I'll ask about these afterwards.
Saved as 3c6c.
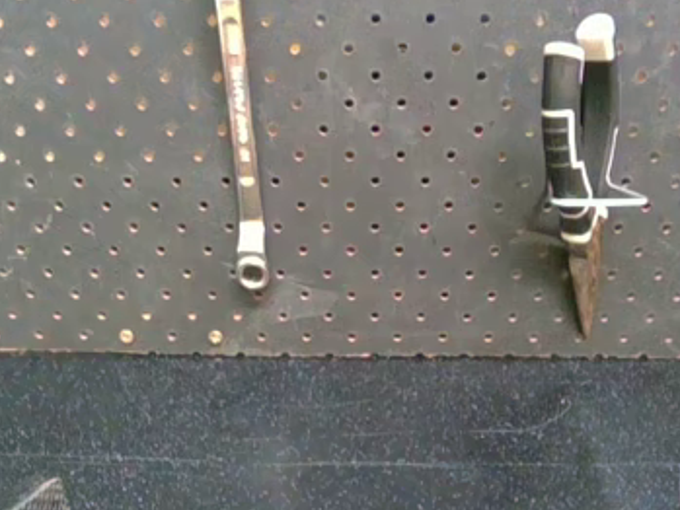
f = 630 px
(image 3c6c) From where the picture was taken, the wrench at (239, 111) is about thirty-one centimetres away.
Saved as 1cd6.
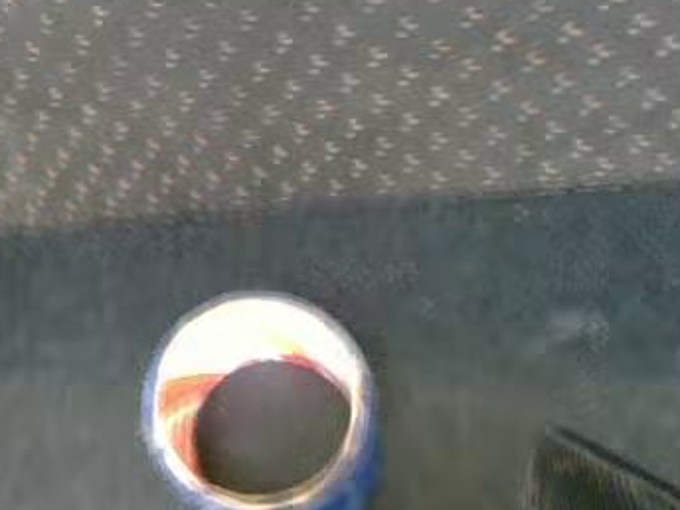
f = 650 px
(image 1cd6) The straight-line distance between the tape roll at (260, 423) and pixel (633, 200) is twenty-one centimetres.
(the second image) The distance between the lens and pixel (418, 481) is twenty-eight centimetres.
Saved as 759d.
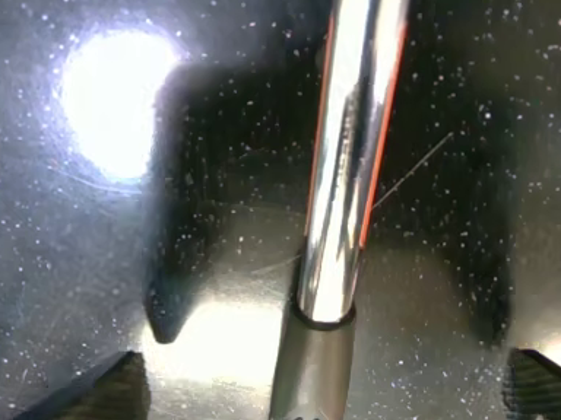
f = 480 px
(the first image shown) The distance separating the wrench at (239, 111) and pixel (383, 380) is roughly sixteen centimetres.
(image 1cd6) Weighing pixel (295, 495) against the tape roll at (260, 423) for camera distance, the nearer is pixel (295, 495).
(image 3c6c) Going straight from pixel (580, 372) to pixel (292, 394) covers sixteen centimetres.
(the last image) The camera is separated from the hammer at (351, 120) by seven centimetres.
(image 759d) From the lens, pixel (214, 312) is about ten centimetres away.
